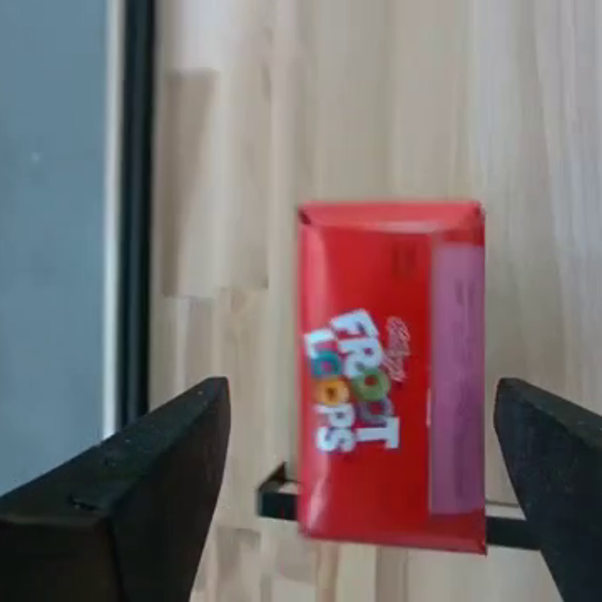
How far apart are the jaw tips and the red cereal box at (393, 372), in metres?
0.008
